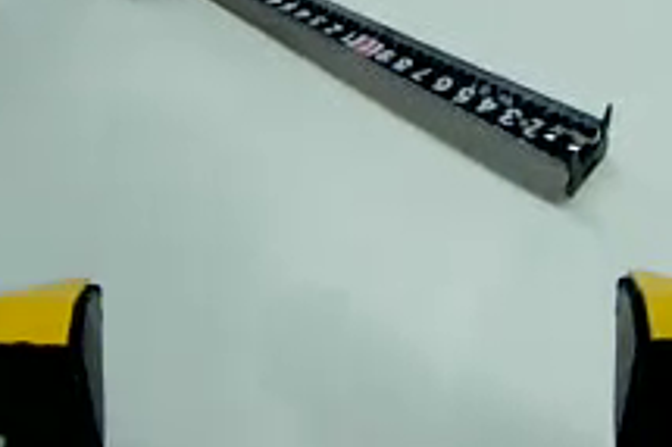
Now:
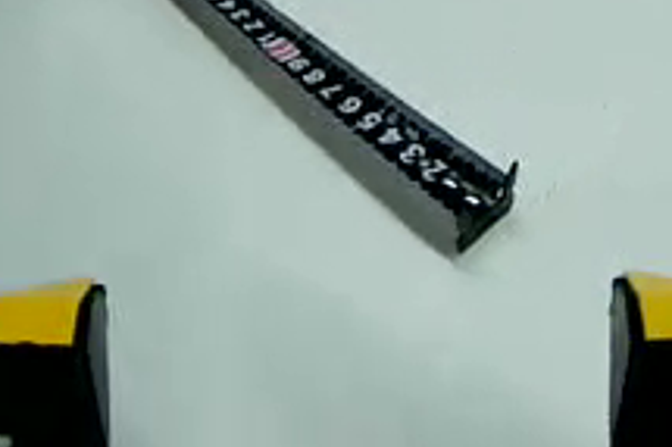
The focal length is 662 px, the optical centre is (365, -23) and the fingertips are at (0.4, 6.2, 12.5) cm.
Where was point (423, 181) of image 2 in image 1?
[525, 138]
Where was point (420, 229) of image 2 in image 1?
[524, 184]
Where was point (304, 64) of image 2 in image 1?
[391, 54]
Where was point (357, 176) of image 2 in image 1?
[454, 145]
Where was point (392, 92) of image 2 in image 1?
[479, 67]
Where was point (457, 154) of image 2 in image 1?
[553, 110]
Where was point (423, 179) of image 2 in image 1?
[525, 136]
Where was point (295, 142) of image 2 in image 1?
[383, 129]
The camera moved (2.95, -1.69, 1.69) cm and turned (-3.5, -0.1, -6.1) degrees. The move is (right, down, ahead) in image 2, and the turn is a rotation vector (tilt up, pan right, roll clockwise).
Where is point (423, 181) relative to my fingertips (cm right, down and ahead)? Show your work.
Match in image 1: (525, 138)
Lens distortion: small
Without the rotation = (525, 138) rotated by (3.5, 0.1, 6.1) degrees = (508, 112)
Disparity in x = 508 − 423 = 85 px
Pixels from centre = 508 − 365 = 143 px
Depth = (focal length × move right − pixels from centre × move ahead) / disparity = (662 × 2.95 − 143 × 1.69) / 85 = (1952.9 − 241.67) / 85 = 1711.23 / 85 = 20.1 cm
Right of the camera ≈ 1.8 cm
Down from the camera ≈ 6.4 cm
Offset = (right, down, depth) − fingertips = (1.8, 6.4, 20.1) − (0.4, 6.2, 12.5) = (1.4, 0.2, 7.6) cm
Between the fingers? no
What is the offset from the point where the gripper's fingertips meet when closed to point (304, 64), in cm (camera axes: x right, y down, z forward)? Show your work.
Match in image 1: (391, 54)
Lens distortion: small
Without the rotation = (391, 54) rotated by (3.5, 0.1, 6.1) degrees = (386, 16)
Disparity in x = 386 − 304 = 82 px
Pixels from centre = 386 − 365 = 21 px
Depth = (focal length × move right − pixels from centre × move ahead) / disparity = (662 × 2.95 − 21 × 1.69) / 82 = (1952.9 − 35.49) / 82 = 1917.41 / 82 = 23.4 cm
Right of the camera = (x − centre x) × depth / focal length = (304 − 365) × 23.4 / 662 = -2.2 cm
Down from the camera = (y − centre y) × depth / focal length = (64 − (-23)) × 23.4 / 662 = 3.1 cm
Offset = (right, down, depth) − fingertips = (-2.2, 3.1, 23.4) − (0.4, 6.2, 12.5) = (-2.6, -3.1, 10.9) cm
Between the fingers? no
